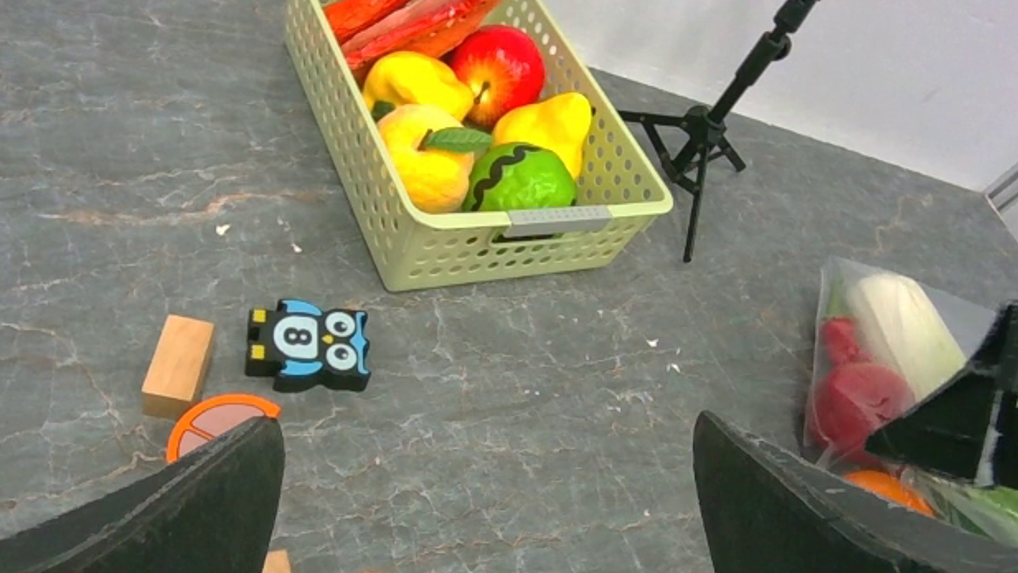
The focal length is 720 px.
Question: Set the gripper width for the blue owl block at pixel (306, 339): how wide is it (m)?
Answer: 0.07m

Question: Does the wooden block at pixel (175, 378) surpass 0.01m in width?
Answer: yes

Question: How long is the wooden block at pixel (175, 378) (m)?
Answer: 0.05m

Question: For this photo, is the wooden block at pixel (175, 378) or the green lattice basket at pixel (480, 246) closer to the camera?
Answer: the wooden block

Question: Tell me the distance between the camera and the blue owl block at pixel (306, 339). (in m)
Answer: 0.41m

